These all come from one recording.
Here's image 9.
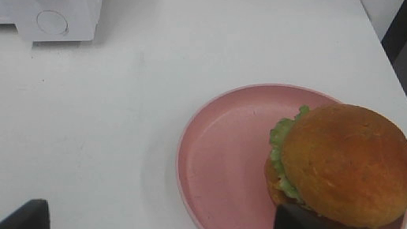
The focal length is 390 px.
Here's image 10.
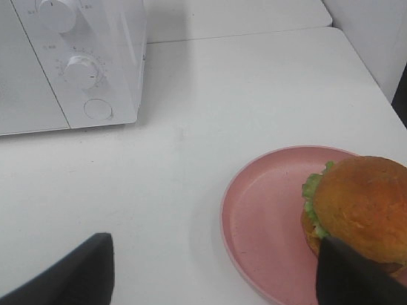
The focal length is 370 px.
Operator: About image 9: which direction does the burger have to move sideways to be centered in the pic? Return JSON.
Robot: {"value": "left"}
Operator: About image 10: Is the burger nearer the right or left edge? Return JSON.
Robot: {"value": "right"}
